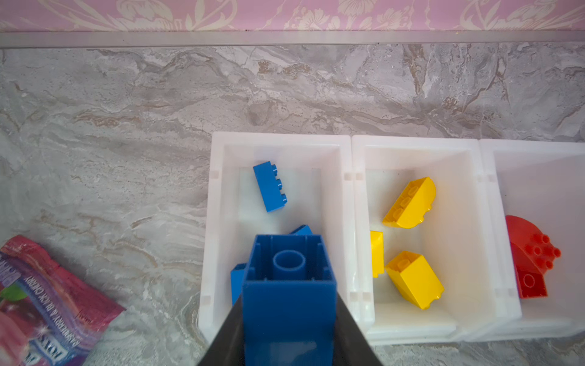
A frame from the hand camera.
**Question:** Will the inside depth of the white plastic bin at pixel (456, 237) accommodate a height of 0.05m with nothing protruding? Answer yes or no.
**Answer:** yes

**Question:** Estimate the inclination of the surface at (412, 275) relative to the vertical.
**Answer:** 87 degrees

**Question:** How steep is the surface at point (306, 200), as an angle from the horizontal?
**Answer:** 3 degrees

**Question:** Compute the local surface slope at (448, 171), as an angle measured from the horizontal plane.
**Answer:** 89 degrees

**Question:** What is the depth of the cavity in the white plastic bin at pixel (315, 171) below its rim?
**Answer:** 0.08m

